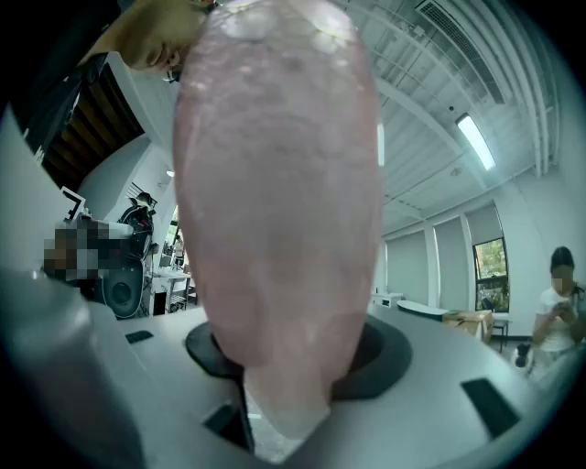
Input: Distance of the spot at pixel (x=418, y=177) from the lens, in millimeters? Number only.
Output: 1800
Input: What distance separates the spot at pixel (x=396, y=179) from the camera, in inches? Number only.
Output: 78.9
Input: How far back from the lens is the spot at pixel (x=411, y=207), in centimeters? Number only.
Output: 264.4
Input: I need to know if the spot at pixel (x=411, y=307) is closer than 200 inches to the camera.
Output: Yes
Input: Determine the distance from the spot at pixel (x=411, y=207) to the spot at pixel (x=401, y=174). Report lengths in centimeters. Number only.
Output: 128.6
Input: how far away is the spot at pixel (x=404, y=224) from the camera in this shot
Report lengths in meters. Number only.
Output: 3.297
